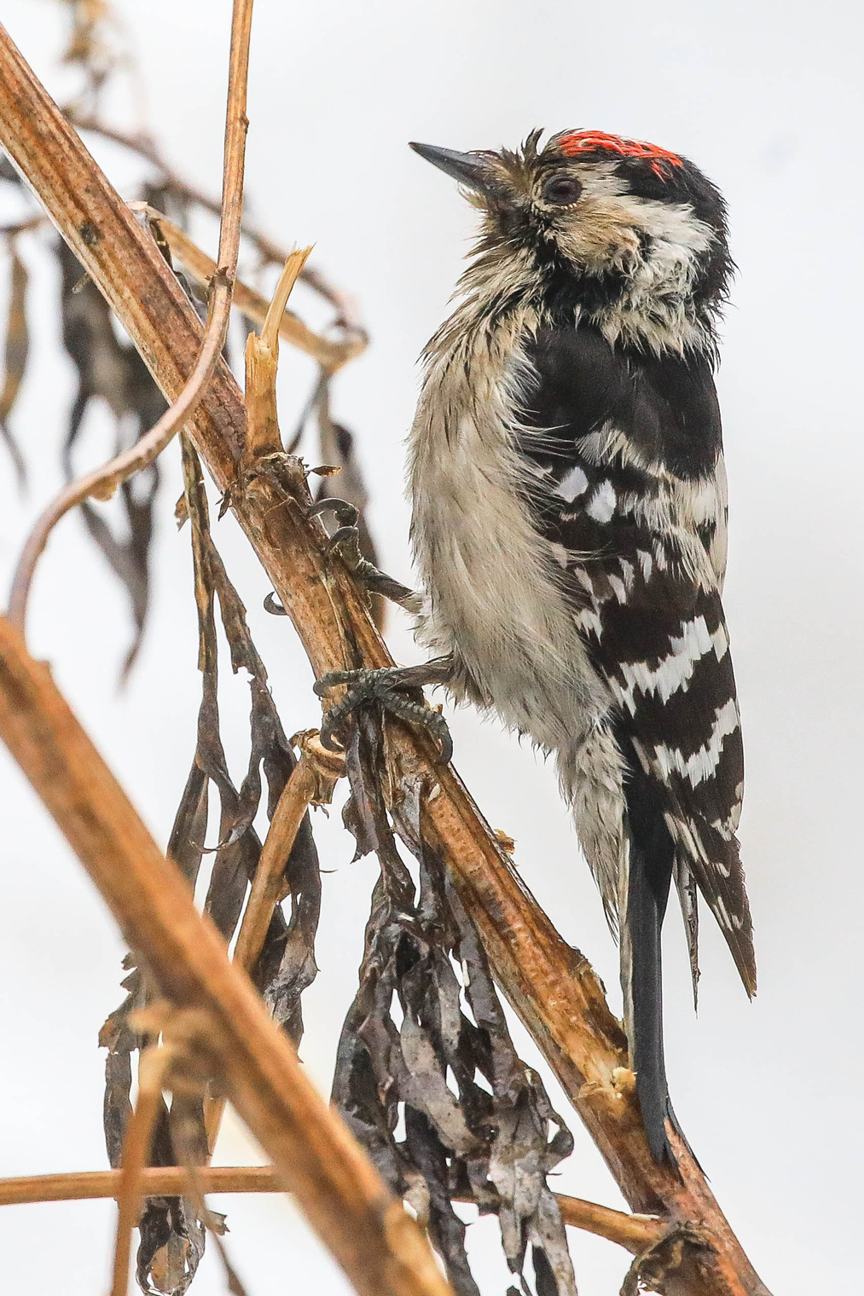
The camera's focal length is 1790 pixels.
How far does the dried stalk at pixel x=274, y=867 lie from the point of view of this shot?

about 10 inches

